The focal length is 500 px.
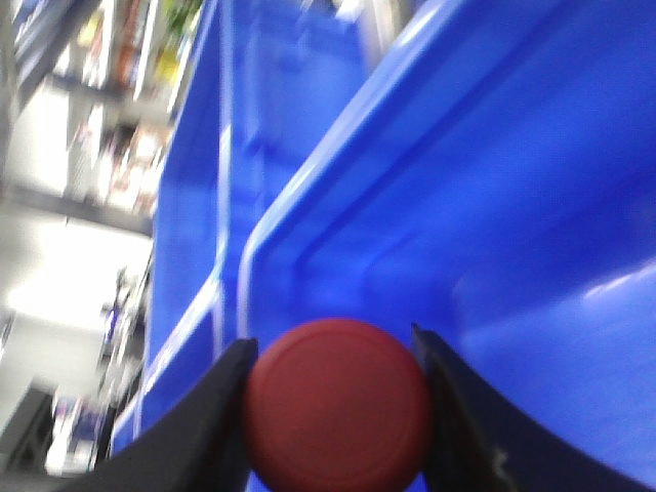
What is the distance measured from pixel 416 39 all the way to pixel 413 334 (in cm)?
10.6

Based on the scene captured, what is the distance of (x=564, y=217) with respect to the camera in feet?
0.957

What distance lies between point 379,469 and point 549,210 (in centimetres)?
22.8

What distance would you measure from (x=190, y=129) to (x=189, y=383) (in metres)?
0.348

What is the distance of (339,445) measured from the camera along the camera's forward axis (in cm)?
9.3

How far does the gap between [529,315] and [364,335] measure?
239 millimetres

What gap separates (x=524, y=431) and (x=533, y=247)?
0.259 m

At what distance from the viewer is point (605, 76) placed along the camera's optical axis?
7.29 inches

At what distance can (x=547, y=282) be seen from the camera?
0.302 m

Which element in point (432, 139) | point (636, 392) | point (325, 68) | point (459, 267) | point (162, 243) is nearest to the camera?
point (432, 139)

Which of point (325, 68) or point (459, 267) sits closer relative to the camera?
point (459, 267)

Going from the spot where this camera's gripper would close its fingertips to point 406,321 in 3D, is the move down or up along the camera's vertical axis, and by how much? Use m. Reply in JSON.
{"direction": "down", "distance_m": 0.028}

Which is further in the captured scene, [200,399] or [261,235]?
[261,235]

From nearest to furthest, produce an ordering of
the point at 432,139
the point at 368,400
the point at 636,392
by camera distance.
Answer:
1. the point at 368,400
2. the point at 432,139
3. the point at 636,392

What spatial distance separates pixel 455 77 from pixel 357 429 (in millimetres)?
131

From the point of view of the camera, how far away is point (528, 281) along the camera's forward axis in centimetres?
31.5

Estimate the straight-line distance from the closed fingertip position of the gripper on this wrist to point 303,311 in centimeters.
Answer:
20.2

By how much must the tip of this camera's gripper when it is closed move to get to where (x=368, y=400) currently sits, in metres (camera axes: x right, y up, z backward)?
(0.005, 0.000, 0.019)

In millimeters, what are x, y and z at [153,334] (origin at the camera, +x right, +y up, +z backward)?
(-247, -144, -730)

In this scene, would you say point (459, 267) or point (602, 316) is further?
point (459, 267)

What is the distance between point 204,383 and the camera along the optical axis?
0.091 m

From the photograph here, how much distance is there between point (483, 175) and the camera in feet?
0.793

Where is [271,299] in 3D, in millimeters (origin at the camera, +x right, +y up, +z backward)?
(-33, -40, -310)

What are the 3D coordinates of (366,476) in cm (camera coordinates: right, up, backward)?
(0.7, -4.3, -9.1)

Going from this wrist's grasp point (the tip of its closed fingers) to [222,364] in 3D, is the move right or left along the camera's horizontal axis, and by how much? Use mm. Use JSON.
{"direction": "left", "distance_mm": 23}

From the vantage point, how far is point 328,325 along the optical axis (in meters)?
0.108

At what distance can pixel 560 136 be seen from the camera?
8.56 inches
